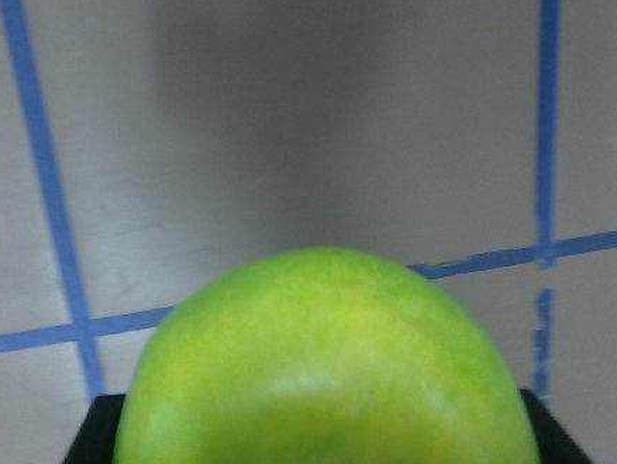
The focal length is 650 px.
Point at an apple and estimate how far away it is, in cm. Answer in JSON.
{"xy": [321, 381], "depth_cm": 13.7}
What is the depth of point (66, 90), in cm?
29.6
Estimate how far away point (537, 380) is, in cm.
37.5
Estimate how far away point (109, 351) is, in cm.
33.8
